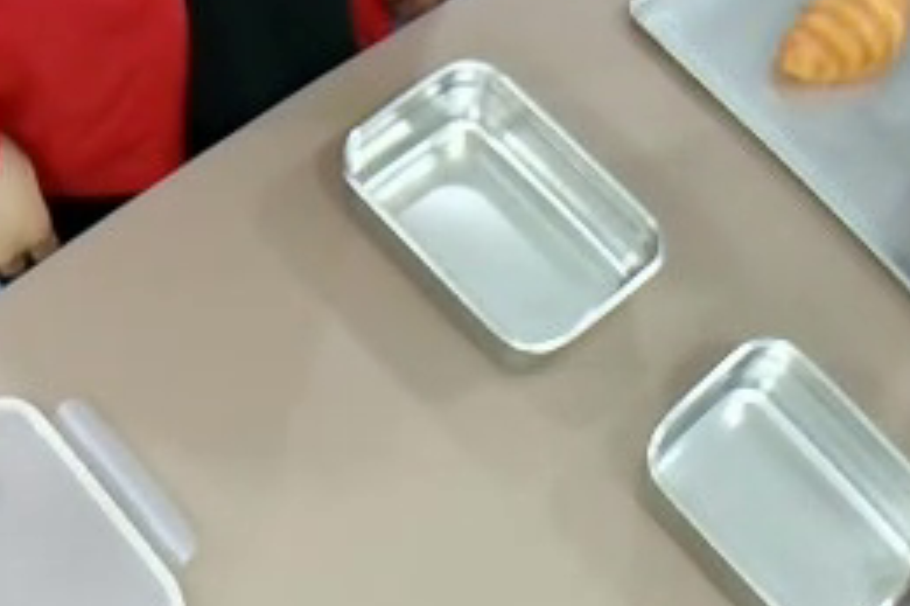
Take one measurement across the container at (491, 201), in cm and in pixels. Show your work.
Actual size ≈ 18.5 cm
Edge pixels: (394, 107), (604, 317)
Size in pixels = √((604 - 394)² + (317 - 107)²) = 297 px
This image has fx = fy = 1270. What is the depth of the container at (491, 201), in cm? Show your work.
Distance from the camera = focal length × actual size / size in pixels = 1270 × 18.5 / 297 = 79.1 cm
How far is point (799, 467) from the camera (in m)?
0.755
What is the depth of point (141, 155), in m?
0.821
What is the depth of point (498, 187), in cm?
80.0
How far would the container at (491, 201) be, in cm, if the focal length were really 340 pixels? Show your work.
Distance from the camera = focal length × actual size / size in pixels = 340 × 18.5 / 297 = 21.2 cm
